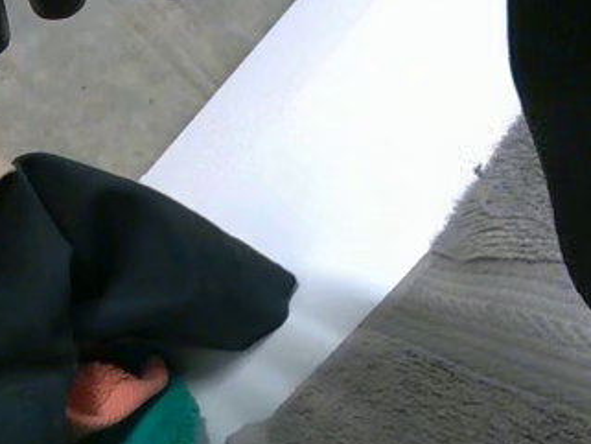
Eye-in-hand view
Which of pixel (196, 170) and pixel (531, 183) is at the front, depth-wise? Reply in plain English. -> That's pixel (531, 183).
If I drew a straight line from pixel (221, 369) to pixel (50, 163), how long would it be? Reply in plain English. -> It comes to 11.3 cm.
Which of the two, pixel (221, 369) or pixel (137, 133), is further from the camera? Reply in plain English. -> Pixel (137, 133) is the farther one.
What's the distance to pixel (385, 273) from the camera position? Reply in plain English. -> Roughly 28.6 cm.
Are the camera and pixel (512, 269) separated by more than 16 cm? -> yes
